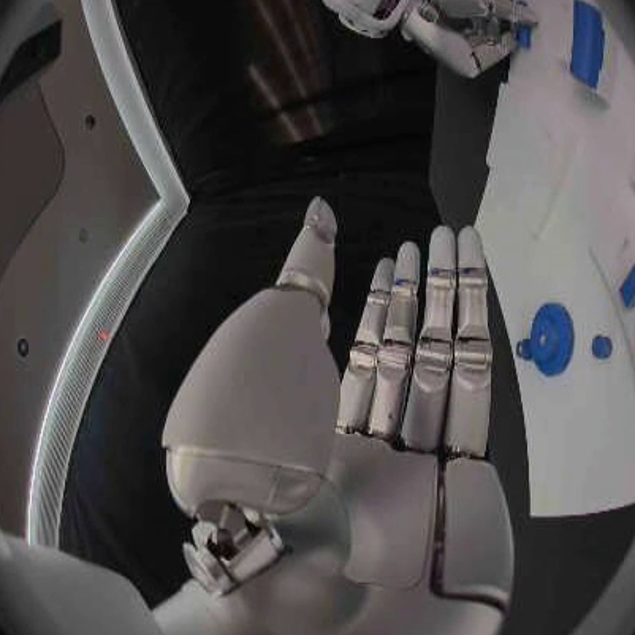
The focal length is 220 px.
Between pixel (163, 510) and pixel (293, 171), which is nearer the lens? -> Pixel (293, 171) and pixel (163, 510) differ in depth, and the closer of them is pixel (163, 510).
From this vantage point, how far off is pixel (149, 149) (centimeters)? -> Measured from the camera, pixel (149, 149) is 122.1 centimeters away.
I need to know which of pixel (211, 157) and pixel (349, 206) is farther from the camera. -> Between pixel (349, 206) and pixel (211, 157), the one that lies farther from the camera is pixel (211, 157).
Need depth of pixel (246, 252) from the camera. In centimeters, please. -> The camera is separated from pixel (246, 252) by 105.7 centimeters.
